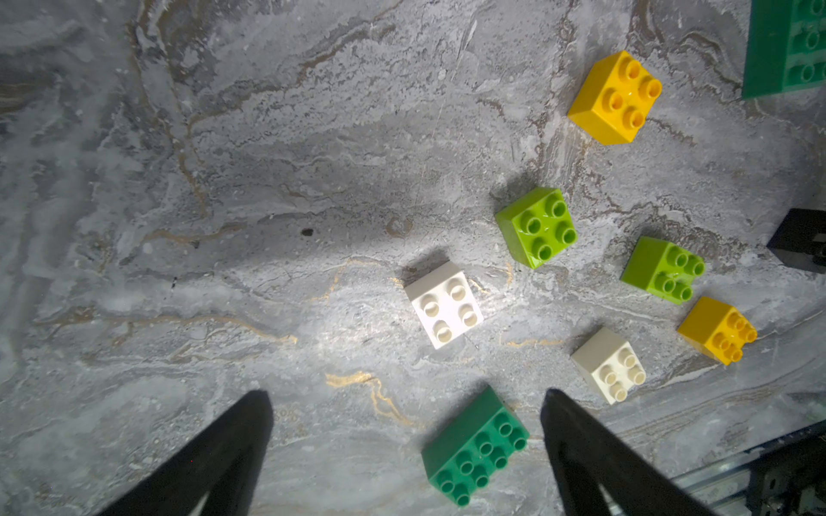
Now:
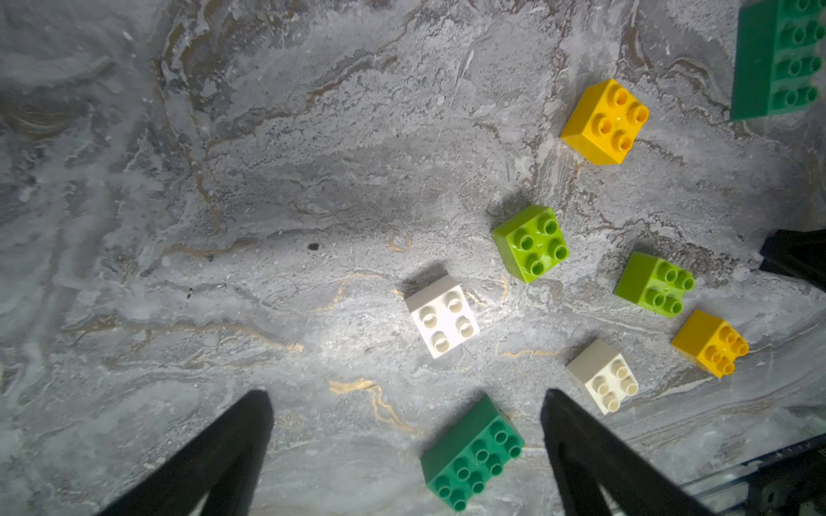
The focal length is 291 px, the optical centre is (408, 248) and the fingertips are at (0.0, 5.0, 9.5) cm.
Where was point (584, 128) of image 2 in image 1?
[594, 103]
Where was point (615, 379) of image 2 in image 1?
[623, 367]
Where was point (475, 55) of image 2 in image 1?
[478, 25]
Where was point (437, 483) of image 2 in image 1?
[439, 477]
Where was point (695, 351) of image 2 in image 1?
[702, 339]
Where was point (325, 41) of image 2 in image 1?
[317, 7]
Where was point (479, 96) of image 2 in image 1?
[482, 70]
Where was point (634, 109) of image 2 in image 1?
[647, 83]
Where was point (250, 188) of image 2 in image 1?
[237, 169]
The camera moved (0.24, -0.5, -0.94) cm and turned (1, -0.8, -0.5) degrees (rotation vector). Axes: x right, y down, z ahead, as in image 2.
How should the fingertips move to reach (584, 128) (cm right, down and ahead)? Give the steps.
In image 1: (594, 103)
Lens distortion: small
With the camera's turn undone = (594, 103) rotated by (-1, 0.8, 0.5) degrees = (599, 110)
Disparity in y = 110 - 128 = -18 px
Pixels from centre = 110 - 248 = -138 px
Depth = (focal length * move down - pixels from centre * move ahead) / disparity = (291 * (-0.5) - (-138) * (-0.94)) / (-18) = (-145.5 - 129.72) / (-18) = -275.22 / (-18) = 15.3 cm
Right of the camera ~ 9.3 cm
Down from the camera ~ -5.9 cm
From the fingertips = (right, down, depth) - fingertips = (9.3, -5.9, 15.3) - (0.0, 5.0, 9.5) = (9.3, -10.9, 5.8) cm
Between the fingers? no
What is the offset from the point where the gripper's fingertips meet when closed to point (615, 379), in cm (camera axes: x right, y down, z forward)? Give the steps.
In image 1: (623, 367)
Lens distortion: small
With the camera's turn undone = (623, 367) rotated by (-1, 0.8, 0.5) degrees = (630, 376)
Disparity in x = 630 - 615 = 15 px
Pixels from centre = 630 - 408 = 222 px
Depth = (focal length * move right - pixels from centre * move ahead) / disparity = (291 * 0.24 - 222 * (-0.94)) / 15 = (69.84 - (-208.68)) / 15 = 278.52 / 15 = 18.6 cm
Right of the camera ~ 13.3 cm
Down from the camera ~ 7.9 cm
From the fingertips = (right, down, depth) - fingertips = (13.3, 7.9, 18.6) - (0.0, 5.0, 9.5) = (13.3, 2.9, 9.1) cm
Between the fingers? no
